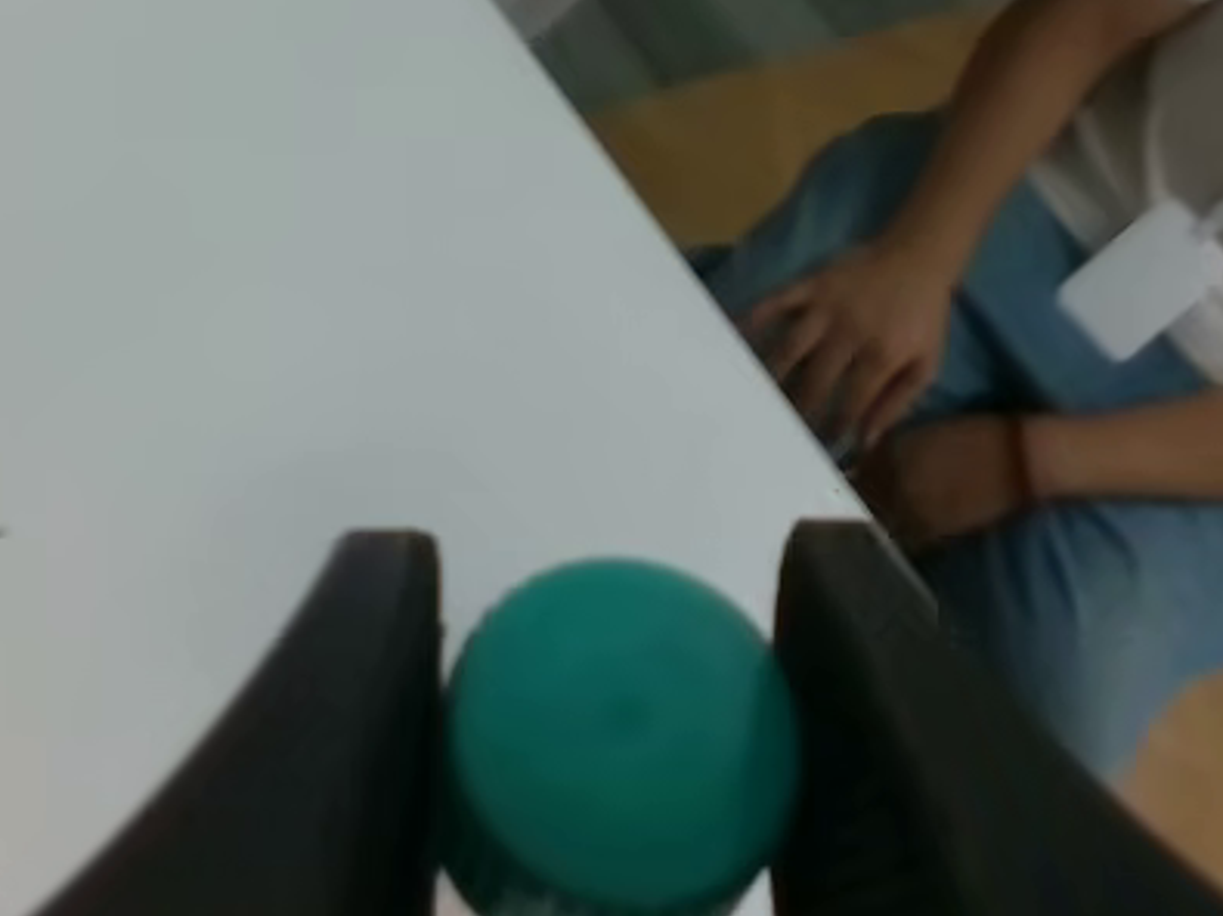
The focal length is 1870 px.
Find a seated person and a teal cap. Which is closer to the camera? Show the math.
Seated person: at (1165, 289), depth ≈ 120.7 cm
Teal cap: at (620, 744), depth ≈ 10.2 cm
Comparison: 10.2 < 120.7
Closer to the camera: teal cap
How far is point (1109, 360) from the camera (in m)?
1.22
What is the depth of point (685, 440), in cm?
66.9
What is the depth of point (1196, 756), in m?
1.83
